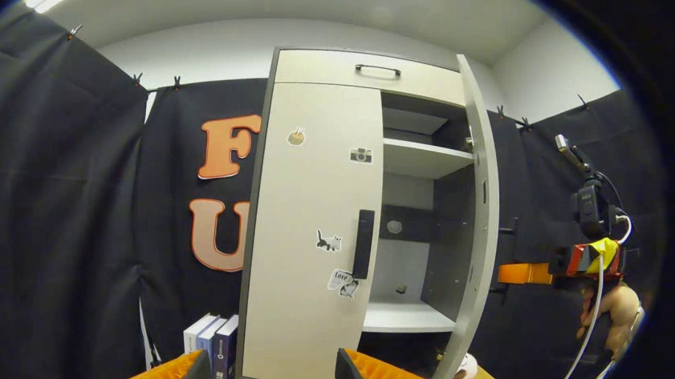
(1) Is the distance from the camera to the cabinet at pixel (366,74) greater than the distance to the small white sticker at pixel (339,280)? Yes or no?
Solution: Yes
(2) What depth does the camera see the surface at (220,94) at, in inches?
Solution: 41.2
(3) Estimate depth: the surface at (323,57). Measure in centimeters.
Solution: 61.1
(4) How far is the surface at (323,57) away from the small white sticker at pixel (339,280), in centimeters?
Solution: 62.6
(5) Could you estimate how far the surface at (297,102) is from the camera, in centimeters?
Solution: 57.3
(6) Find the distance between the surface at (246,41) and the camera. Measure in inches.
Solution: 52.4
